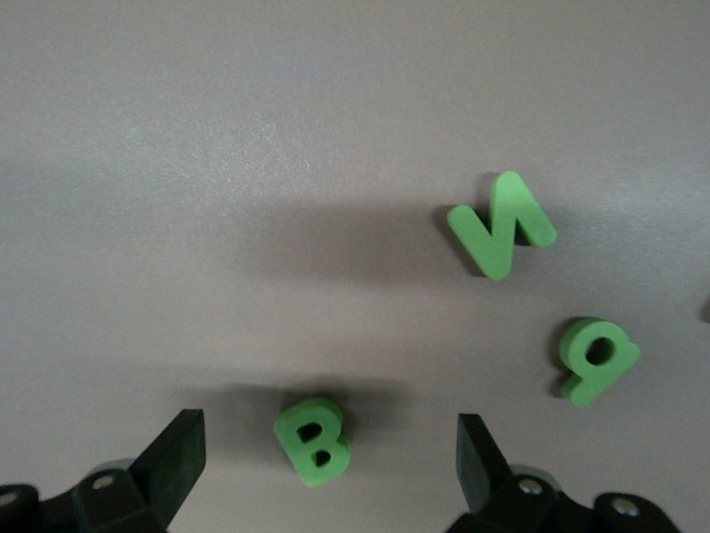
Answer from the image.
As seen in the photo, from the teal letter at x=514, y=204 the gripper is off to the left.
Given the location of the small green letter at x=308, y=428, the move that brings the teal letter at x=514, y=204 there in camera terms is 7.6 cm to the left, 8.7 cm down and 1.6 cm forward.
